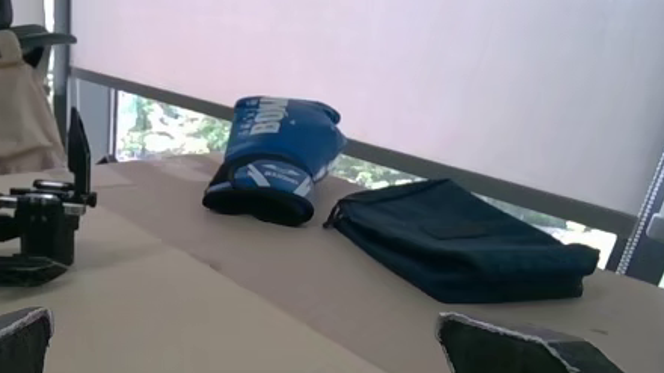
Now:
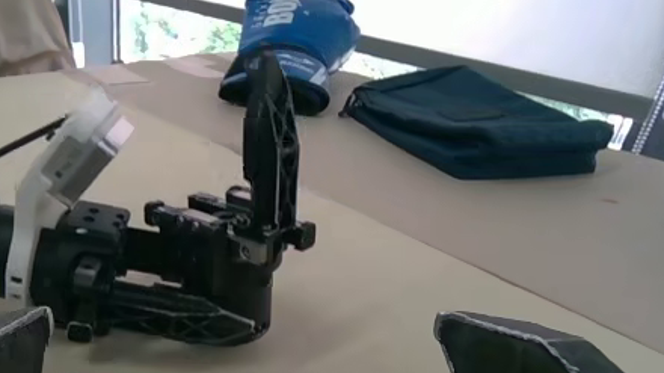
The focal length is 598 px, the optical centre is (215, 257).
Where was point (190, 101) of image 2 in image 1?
[174, 208]
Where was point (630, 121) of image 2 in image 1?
[614, 236]
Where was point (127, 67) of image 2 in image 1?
[115, 168]
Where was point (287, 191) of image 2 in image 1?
moved
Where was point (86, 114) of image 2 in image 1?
moved
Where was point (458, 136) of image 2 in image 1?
[441, 259]
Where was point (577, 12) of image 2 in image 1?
[557, 128]
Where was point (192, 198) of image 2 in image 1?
moved
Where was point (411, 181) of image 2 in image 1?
[394, 306]
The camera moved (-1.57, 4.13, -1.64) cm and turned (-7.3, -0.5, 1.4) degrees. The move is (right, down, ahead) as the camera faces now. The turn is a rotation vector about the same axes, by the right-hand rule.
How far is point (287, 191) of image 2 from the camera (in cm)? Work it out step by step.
In image 1: it moved, so can't triangulate
Depth ~ 27.2 cm
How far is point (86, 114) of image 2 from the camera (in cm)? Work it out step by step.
In image 1: it moved, so can't triangulate
Depth ~ 27.5 cm
